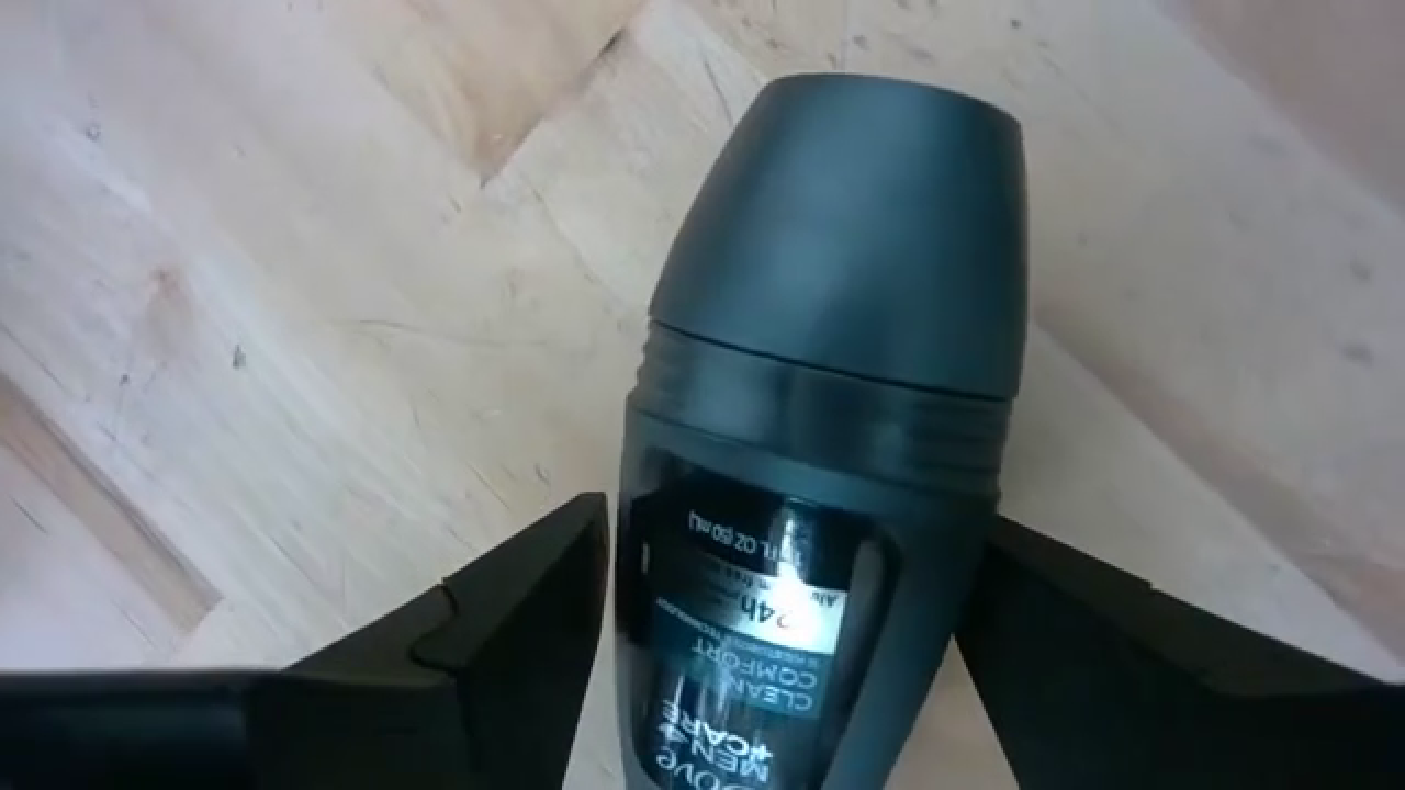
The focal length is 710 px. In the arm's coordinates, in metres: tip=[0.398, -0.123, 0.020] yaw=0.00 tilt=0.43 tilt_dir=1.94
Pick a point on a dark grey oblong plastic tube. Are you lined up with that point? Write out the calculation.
Dark grey oblong plastic tube: at (826, 387)
Going straight down, the gripper lands at: (774, 526)
Gap right in the picture ≈ 0.008 m
Gap up in the picture ≈ 0.019 m
Picture right, in the arm's axes = (cos(yaw), sin(yaw)) = (cos(0.00), sin(0.00)) = (1.000, 0.000)
Picture up, in the arm's axes = (-sin(yaw), cos(yaw)) = (0.000, 1.000)
Move = gap right × picture right + gap up × picture up = 0.008 × (1.000, 0.000) + 0.019 × (0.000, 1.000) = (0.008, 0.019) m
Target = tip + move = (0.398, -0.123) + (0.008, 0.019) = (0.406, -0.104) m
Length of the move = √(0.008² + 0.019²) = 0.021 m
Lined up (within 0.02 m)? 0.021 ≥ 0.02, so no
